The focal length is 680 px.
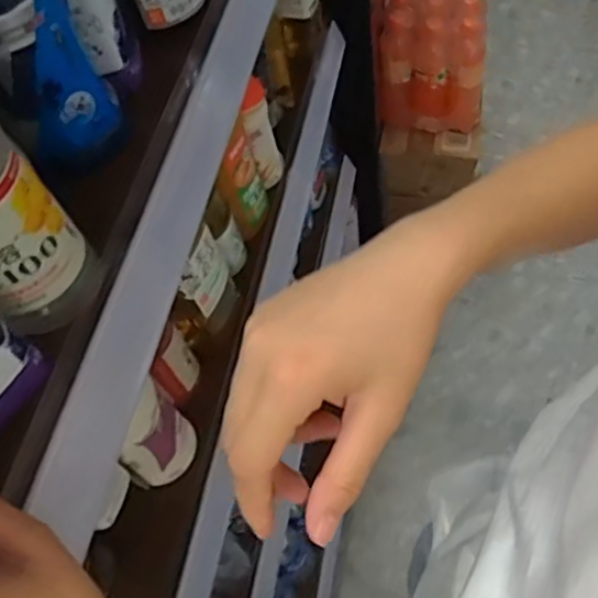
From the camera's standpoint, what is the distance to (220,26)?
53.8cm

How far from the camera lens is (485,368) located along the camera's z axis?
1542 mm

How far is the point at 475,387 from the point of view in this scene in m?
1.524

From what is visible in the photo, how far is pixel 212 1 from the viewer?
0.529 meters

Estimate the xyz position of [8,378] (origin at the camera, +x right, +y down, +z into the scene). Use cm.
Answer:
(-13.9, 3.7, 36.3)

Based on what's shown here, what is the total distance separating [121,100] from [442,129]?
928mm

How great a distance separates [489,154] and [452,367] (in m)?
0.556

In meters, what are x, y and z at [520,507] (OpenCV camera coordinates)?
(0.133, 0.122, 0.400)

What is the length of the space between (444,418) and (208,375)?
2.928ft

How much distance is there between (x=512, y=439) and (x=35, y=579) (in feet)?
4.086

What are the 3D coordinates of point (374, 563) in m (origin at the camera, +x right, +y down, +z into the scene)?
(0.159, 0.513, 1.382)

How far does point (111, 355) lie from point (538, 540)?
26.0 cm

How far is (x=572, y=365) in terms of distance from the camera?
1439 millimetres

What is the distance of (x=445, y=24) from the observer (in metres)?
1.092

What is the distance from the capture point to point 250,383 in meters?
0.278

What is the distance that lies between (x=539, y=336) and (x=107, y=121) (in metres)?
1.370

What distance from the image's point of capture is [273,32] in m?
0.833

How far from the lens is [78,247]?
387mm
